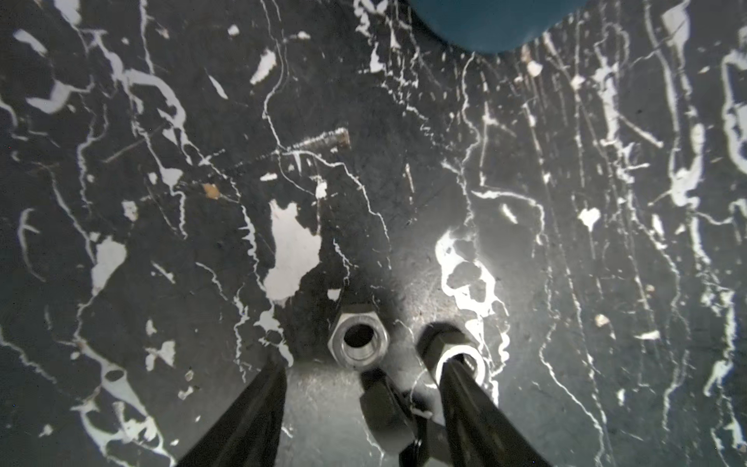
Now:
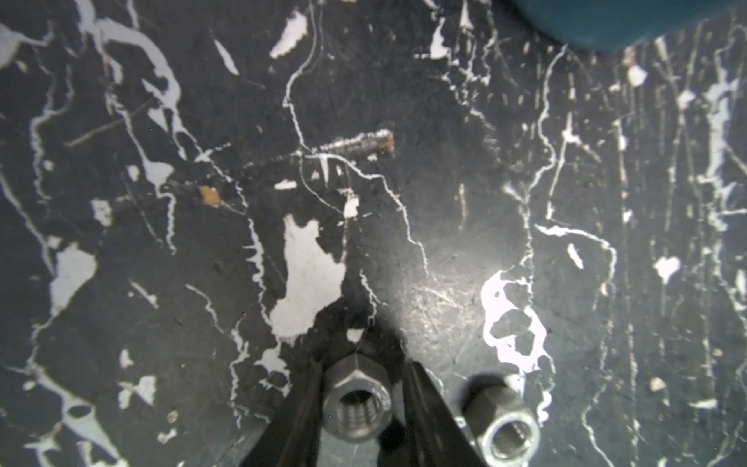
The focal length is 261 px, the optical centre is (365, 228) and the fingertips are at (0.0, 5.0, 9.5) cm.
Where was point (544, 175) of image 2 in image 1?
[473, 151]
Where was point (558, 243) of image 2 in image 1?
[493, 204]
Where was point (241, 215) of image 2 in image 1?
[235, 203]
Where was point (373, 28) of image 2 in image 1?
[325, 55]
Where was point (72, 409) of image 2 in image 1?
[109, 374]
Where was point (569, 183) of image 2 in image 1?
[494, 155]
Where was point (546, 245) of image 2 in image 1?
[483, 207]
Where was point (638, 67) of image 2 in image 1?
[534, 62]
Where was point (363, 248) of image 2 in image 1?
[334, 222]
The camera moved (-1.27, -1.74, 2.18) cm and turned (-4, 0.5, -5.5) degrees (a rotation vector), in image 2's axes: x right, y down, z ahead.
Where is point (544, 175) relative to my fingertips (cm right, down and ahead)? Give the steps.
Same point in image 1: (473, 151)
Lens distortion: small
With the camera's turn undone = (473, 151) rotated by (4, -0.5, 5.5) degrees = (481, 142)
Parallax in x = 481 - 544 = -63 px
Pixels from centre = 481 - 365 = 116 px
Depth = (focal length · move right - pixels from centre · move ahead) / parallax = (261 · (-1.27) - 116 · 2.18) / (-63) = (-331.47 - 252.88) / (-63) = -584.35 / (-63) = 9.3 cm
Right of the camera = (x - centre x) · depth / focal length = (544 - 365) · 9.3 / 261 = 6.4 cm
Down from the camera = (y - centre y) · depth / focal length = (175 - 228) · 9.3 / 261 = -1.9 cm
Offset = (right, down, depth) - fingertips = (6.4, -1.9, 9.3) - (0.0, 5.0, 9.5) = (6.4, -6.9, -0.2) cm
Is that point where the fingertips would close? no
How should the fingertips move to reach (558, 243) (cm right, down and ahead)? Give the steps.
Same point in image 1: (493, 204)
Lens distortion: small
With the camera's turn undone = (493, 204) rotated by (4, -0.5, 5.5) degrees = (494, 198)
Parallax in x = 494 - 558 = -64 px
Pixels from centre = 494 - 365 = 129 px
Depth = (focal length · move right - pixels from centre · move ahead) / parallax = (261 · (-1.27) - 129 · 2.18) / (-64) = (-331.47 - 281.22) / (-64) = -612.69 / (-64) = 9.6 cm
Right of the camera = (x - centre x) · depth / focal length = (558 - 365) · 9.6 / 261 = 7.1 cm
Down from the camera = (y - centre y) · depth / focal length = (243 - 228) · 9.6 / 261 = 0.6 cm
Offset = (right, down, depth) - fingertips = (7.1, 0.6, 9.6) - (0.0, 5.0, 9.5) = (7.1, -4.4, 0.1) cm
Is that point where the fingertips would close? no
